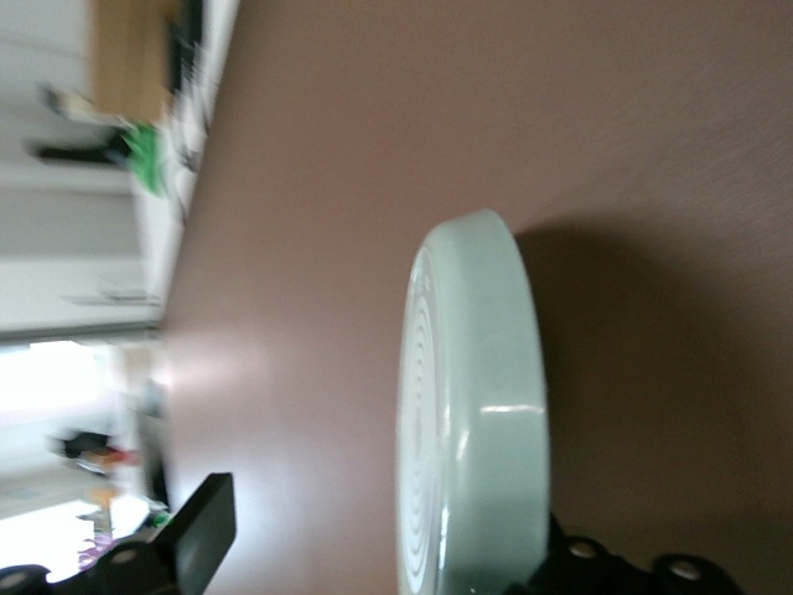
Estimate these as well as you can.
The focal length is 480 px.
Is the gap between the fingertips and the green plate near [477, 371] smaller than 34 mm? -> Nope.
